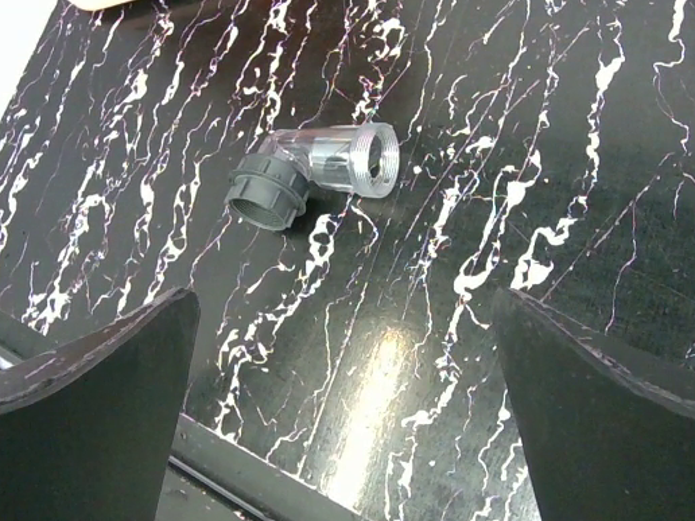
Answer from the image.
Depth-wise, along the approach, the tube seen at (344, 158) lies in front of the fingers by 21 cm.
